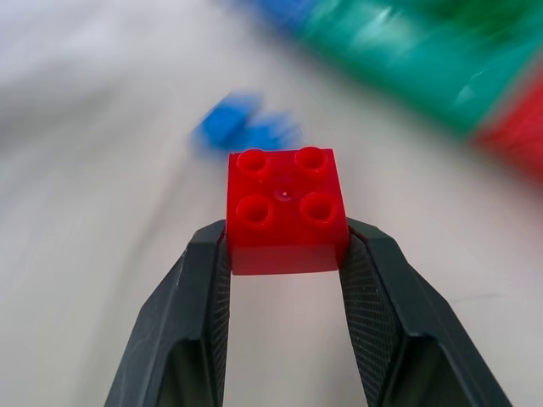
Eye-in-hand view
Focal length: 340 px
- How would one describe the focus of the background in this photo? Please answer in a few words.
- Blurred and out of focus
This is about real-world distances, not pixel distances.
- How far is it from point x=228, y=227 over to point x=213, y=280? No need to be exact.
- I get 20 millimeters.
- depth of point x=228, y=227
No need to be exact.
- Roughly 84 millimeters from the viewpoint.
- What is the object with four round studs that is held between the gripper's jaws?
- A toy building brick
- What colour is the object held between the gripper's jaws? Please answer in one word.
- Red
- Depth estimate for the red brick at x=286, y=209, please. No need to be exact.
- Estimated at 86 millimeters.
